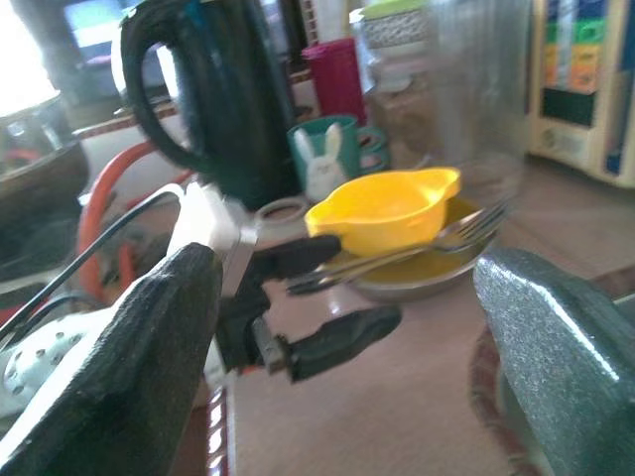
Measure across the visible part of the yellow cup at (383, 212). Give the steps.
Actual span ≈ 12.5 cm
Edges: (309, 229), (449, 198)
Span in the image = √((449 - 309)² + (229 - 198)²) = 143 px
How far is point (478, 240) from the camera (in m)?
0.325
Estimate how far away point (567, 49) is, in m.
0.369
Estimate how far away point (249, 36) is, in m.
0.462
